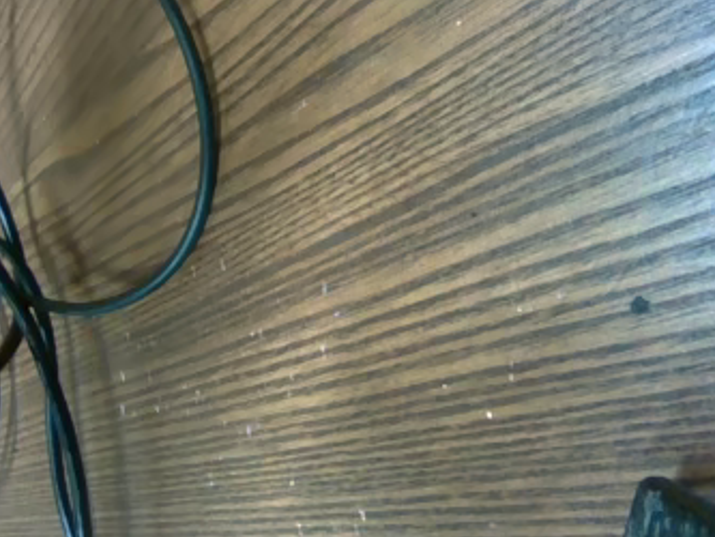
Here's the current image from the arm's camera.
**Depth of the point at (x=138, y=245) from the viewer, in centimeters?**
About 20.4 cm.

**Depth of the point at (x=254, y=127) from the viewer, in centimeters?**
About 16.8 cm.

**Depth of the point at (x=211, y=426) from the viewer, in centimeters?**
About 19.0 cm.

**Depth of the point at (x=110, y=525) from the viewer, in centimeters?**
About 23.2 cm.

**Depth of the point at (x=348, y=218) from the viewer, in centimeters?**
About 15.1 cm.

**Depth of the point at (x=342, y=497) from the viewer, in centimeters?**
About 16.0 cm.

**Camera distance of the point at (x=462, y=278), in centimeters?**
About 13.5 cm.

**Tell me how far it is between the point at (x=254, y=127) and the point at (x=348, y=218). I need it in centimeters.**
About 3.7 cm.

